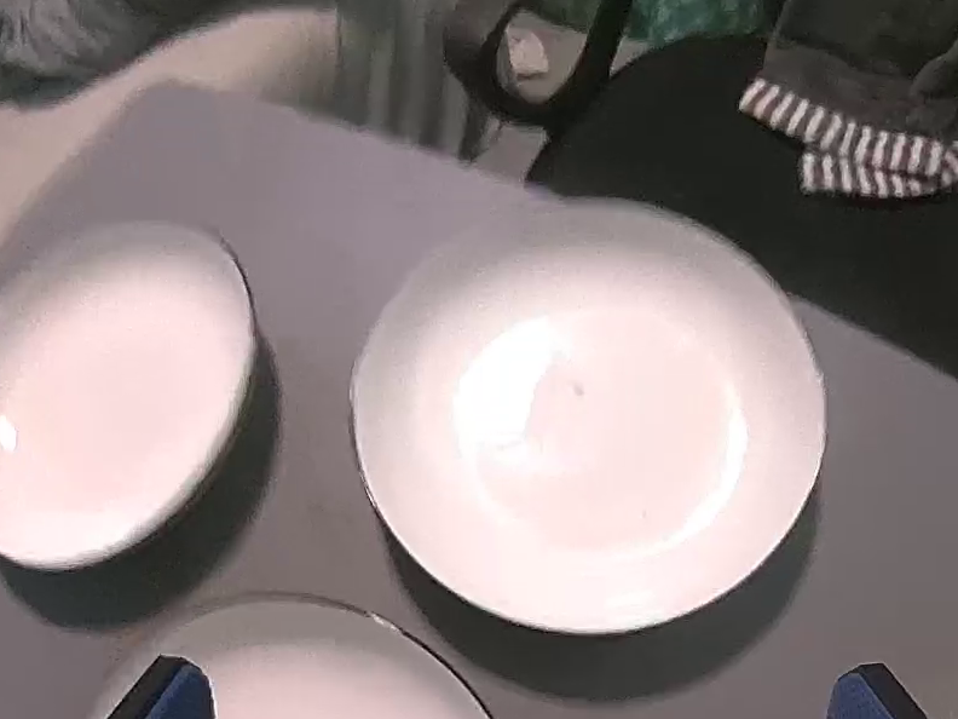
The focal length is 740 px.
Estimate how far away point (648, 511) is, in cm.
27.4
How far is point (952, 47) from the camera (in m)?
0.54
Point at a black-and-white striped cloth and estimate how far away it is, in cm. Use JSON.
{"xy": [853, 155], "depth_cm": 60.4}
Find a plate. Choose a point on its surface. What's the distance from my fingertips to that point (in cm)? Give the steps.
Where the fingertips would meet: at (527, 668), depth ≈ 12.9 cm
Plate: at (592, 396), depth ≈ 29.2 cm
Forward = object depth - fingertip depth = 29.2 - 12.9 = 16.3 cm
Right of the fingertips ≈ 2.7 cm
Down from the fingertips ≈ -6.3 cm
Straight-line distance = sqrt(forward^2 + right^2 + down^2) = sqrt(16.3^2 + 2.7^2 + (-6.3)^2) = 17.7 cm
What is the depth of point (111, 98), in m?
0.75
